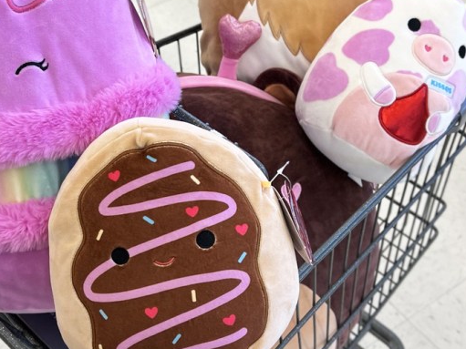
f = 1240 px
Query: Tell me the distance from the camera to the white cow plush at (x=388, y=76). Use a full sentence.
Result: The camera sees the white cow plush at (x=388, y=76) at a depth of 120.8 cm.
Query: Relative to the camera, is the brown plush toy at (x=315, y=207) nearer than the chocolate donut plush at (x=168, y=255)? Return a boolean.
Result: False
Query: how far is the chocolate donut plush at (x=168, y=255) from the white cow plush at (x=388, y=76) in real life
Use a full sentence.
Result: The straight-line distance between the white cow plush at (x=388, y=76) and the chocolate donut plush at (x=168, y=255) is 34.0 cm.
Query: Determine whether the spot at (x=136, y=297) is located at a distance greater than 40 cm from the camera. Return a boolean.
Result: True
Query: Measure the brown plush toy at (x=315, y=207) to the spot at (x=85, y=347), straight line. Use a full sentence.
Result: The Euclidean distance from the brown plush toy at (x=315, y=207) to the spot at (x=85, y=347) measures 34.0 cm.
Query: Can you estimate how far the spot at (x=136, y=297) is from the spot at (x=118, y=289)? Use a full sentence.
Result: The direct distance between the spot at (x=118, y=289) and the spot at (x=136, y=297) works out to 1.6 cm.
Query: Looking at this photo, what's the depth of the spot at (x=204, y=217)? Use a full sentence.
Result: Seen from the camera, the spot at (x=204, y=217) lies at a depth of 100.0 cm.
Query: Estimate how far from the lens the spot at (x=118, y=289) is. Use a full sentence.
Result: From the lens, the spot at (x=118, y=289) is about 101.5 cm away.
